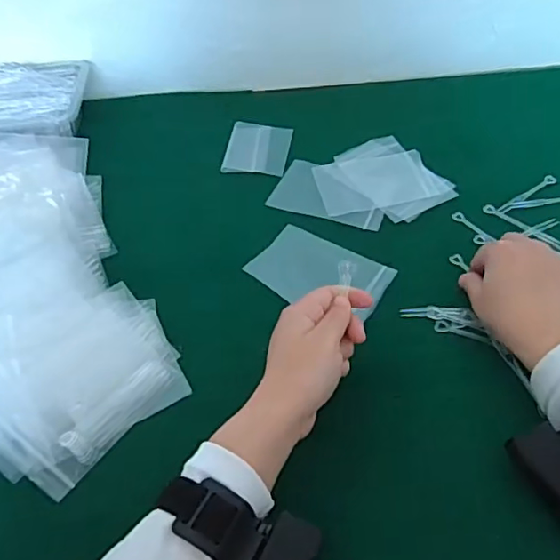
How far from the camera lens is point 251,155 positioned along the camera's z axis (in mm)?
624

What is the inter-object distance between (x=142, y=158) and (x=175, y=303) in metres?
0.211

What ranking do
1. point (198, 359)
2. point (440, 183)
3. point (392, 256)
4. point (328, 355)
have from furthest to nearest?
point (440, 183) > point (392, 256) > point (198, 359) > point (328, 355)

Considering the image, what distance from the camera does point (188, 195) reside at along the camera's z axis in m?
0.579

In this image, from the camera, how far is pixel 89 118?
647mm

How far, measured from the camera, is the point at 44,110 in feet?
2.038

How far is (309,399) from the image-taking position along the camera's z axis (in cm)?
37.1

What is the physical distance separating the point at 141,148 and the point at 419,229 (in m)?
0.317

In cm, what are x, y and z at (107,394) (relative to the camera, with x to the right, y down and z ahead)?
(-12.9, 8.6, 43.7)

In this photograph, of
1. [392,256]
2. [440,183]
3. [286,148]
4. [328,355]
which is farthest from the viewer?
[286,148]

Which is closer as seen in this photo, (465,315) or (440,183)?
(465,315)

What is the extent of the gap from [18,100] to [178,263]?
286mm

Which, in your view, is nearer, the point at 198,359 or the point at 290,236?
the point at 198,359

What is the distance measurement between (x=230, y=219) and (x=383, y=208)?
0.501 feet

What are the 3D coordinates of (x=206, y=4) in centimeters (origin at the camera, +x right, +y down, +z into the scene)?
(-10.3, -40.2, 82.0)

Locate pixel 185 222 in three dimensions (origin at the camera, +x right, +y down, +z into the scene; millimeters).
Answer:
(-88, -55, 545)

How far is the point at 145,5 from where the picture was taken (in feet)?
2.782

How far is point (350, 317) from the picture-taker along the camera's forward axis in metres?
0.420

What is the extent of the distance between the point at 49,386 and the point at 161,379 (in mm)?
79

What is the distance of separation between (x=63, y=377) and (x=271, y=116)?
1.258ft

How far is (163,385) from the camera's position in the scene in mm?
451

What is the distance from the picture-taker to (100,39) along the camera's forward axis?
2.846 ft

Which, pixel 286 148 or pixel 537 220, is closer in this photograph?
pixel 537 220
